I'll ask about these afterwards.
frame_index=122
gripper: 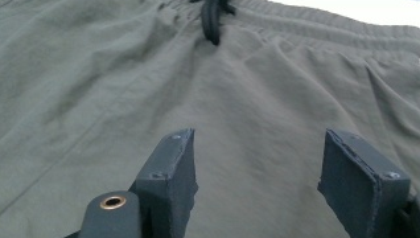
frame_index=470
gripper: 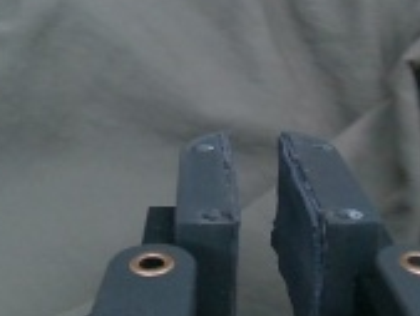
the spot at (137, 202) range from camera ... 18.6 centimeters
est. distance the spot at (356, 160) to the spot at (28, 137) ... 11.6 centimeters
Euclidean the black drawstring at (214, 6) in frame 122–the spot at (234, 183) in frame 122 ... 15.0 centimeters
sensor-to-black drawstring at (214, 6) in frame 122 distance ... 24.5 centimeters
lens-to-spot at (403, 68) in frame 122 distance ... 21.2 centimeters
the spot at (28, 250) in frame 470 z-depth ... 18.2 centimeters
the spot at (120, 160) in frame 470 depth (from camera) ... 19.3 centimeters
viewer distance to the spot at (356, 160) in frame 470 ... 17.4 centimeters
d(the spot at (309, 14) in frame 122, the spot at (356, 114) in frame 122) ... 10.8 centimeters
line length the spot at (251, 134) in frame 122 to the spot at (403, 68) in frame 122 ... 13.2 centimeters
